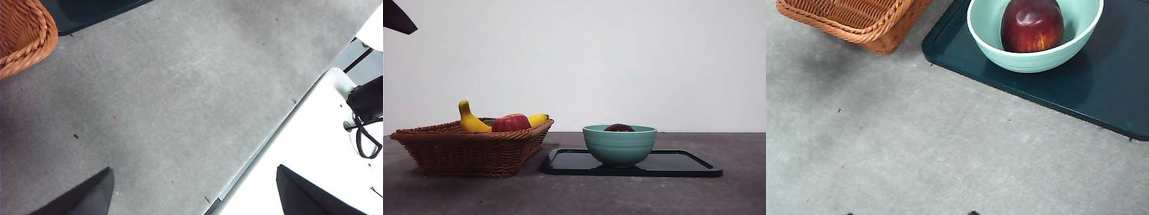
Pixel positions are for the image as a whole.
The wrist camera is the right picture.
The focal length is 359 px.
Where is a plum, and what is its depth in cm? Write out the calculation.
Position in the image: (1031, 21)
Endpoints: (1002, 20), (1062, 20)
Span in the image = 1062 - 1002 = 60 px
Real span ≈ 5.4 cm
Depth = focal length * real span / span in the image = 359 * 5.4 / 60 = 32.3 cm
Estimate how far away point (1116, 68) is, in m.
0.342
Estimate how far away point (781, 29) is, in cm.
54.3
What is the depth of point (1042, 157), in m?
0.327
